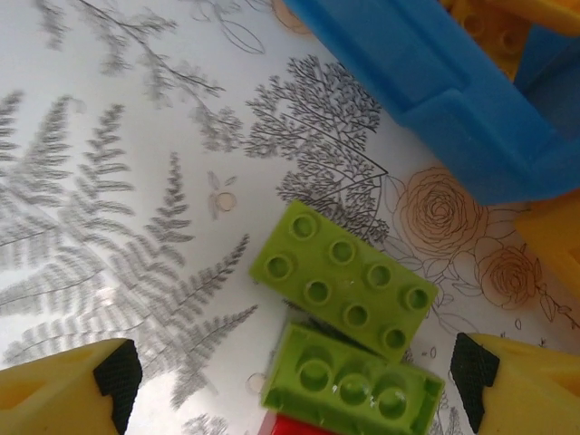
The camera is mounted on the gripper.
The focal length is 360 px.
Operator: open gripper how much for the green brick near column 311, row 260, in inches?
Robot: I'd put it at 1.2 in.
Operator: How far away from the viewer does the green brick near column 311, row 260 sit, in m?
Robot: 0.124 m, roughly.
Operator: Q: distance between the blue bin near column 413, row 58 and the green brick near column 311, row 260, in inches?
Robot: About 2.8 in apart.
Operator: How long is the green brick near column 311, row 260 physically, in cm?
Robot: Best guess, 6.3 cm.
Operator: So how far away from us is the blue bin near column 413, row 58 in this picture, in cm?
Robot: Somewhere near 9.9 cm.
